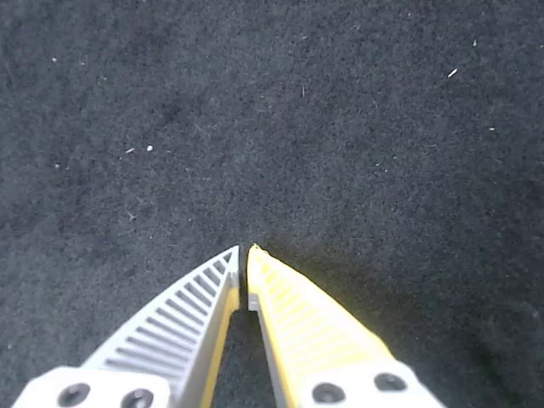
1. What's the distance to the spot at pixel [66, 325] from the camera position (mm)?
about 133 mm
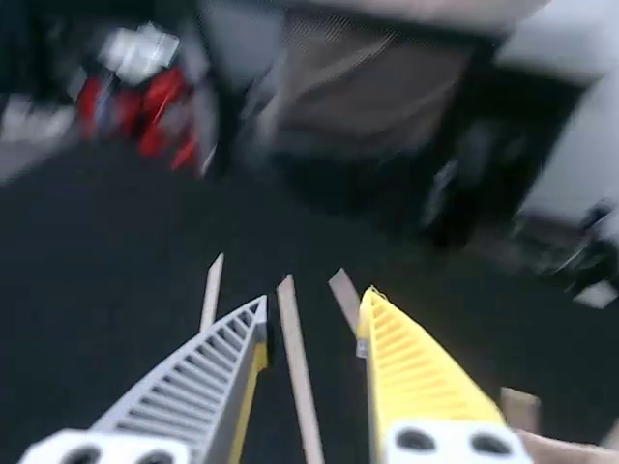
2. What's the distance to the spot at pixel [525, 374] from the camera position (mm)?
about 379 mm
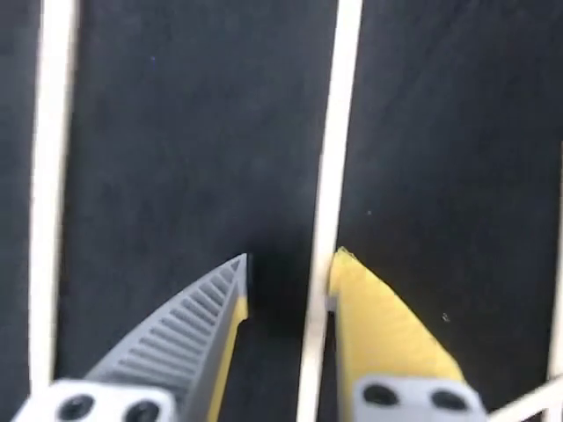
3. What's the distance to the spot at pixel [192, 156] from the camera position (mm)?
about 138 mm
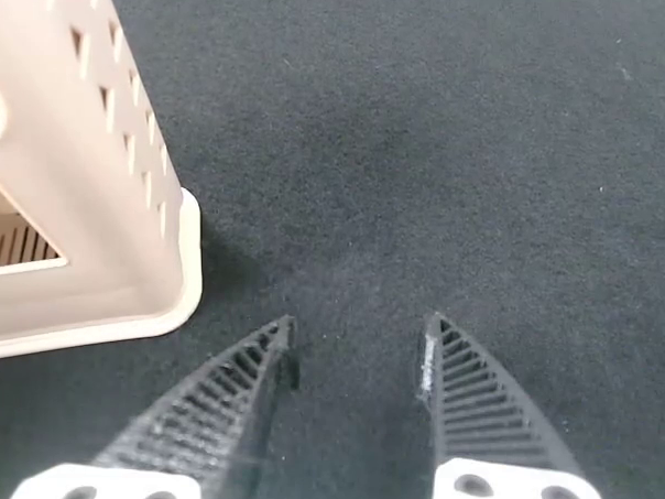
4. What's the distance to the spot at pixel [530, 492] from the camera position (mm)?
about 80 mm
